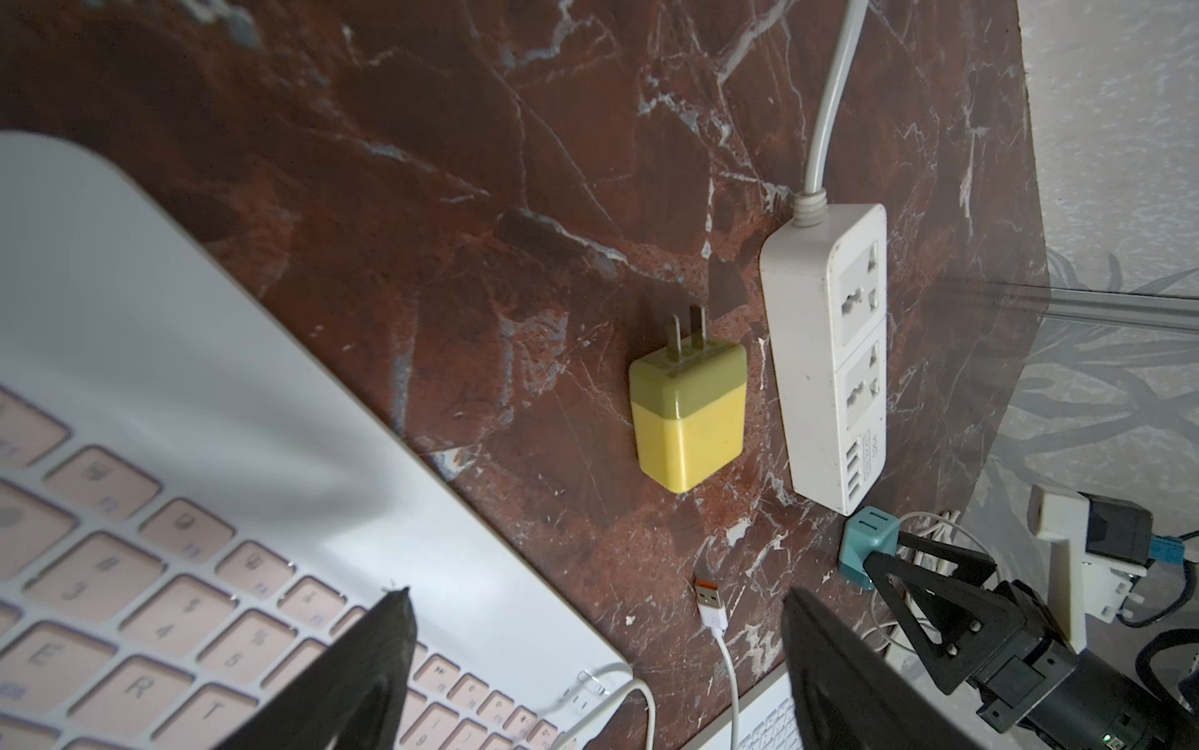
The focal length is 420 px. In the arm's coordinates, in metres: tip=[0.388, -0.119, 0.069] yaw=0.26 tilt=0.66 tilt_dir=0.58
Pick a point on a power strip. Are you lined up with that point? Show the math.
Power strip: at (822, 264)
Going straight down, the gripper lands at: (496, 496)
Offset right in the image: about 0.129 m
Offset up in the image: about 0.068 m
Image right, in the arm's axes = (cos(yaw), sin(yaw)) = (cos(0.26), sin(0.26)) = (0.966, 0.257)
Image up, in the arm's axes = (-sin(yaw), cos(yaw)) = (-0.257, 0.966)
Move = offset right * image right + offset up * image up = 0.129 * (0.966, 0.257) + 0.068 * (-0.257, 0.966) = (0.107, 0.099) m
Target = tip + move = (0.388, -0.119) + (0.107, 0.099) = (0.495, -0.020) m
Length of the move = sqrt(0.107^2 + 0.099^2) = 0.146 m
Lined up (within 0.02 m)? 0.146 >= 0.02, so no
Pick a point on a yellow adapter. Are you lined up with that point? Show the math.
Yellow adapter: at (684, 381)
Going straight down, the gripper lands at: (496, 496)
Offset right in the image: about 0.058 m
Offset up in the image: about 0.033 m
Image right, in the arm's axes = (cos(yaw), sin(yaw)) = (cos(0.26), sin(0.26)) = (0.966, 0.257)
Image up, in the arm's axes = (-sin(yaw), cos(yaw)) = (-0.257, 0.966)
Move = offset right * image right + offset up * image up = 0.058 * (0.966, 0.257) + 0.033 * (-0.257, 0.966) = (0.048, 0.047) m
Target = tip + move = (0.388, -0.119) + (0.048, 0.047) = (0.436, -0.072) m
Length of the move = sqrt(0.048^2 + 0.047^2) = 0.067 m
Lined up (within 0.02 m)? 0.067 >= 0.02, so no
